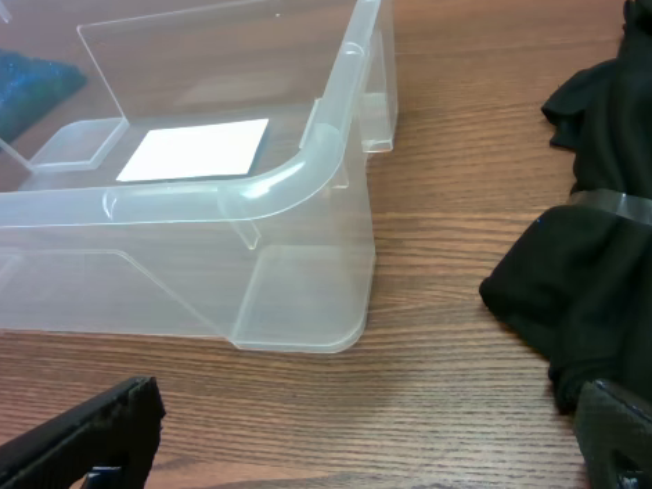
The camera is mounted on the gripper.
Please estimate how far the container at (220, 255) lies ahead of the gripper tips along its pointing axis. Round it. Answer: Roughly 9 centimeters.
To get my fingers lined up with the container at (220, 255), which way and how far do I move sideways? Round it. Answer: 6 centimeters left.
